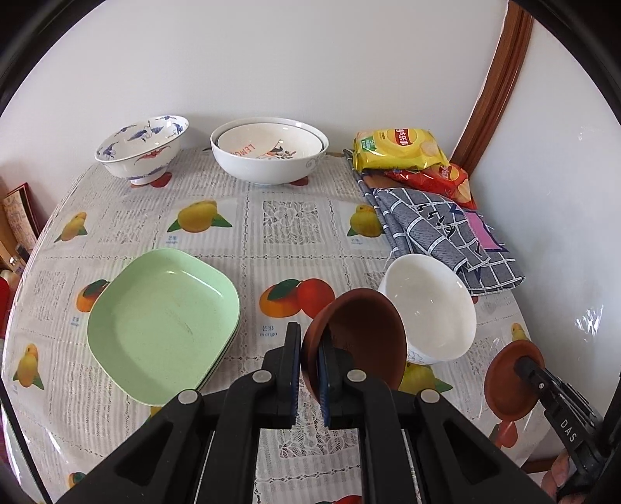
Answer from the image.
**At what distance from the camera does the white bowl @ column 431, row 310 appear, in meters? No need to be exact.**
The white bowl @ column 431, row 310 sits about 0.25 meters away.

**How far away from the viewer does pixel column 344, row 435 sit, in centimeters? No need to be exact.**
Close to 18 centimeters.

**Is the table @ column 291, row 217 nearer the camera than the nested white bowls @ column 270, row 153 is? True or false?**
True

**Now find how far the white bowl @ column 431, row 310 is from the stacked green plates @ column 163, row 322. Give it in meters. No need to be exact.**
Best guess: 0.29 meters.

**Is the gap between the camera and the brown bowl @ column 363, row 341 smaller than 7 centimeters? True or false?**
False

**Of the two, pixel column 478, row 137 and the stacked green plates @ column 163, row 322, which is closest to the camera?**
Going with the stacked green plates @ column 163, row 322.

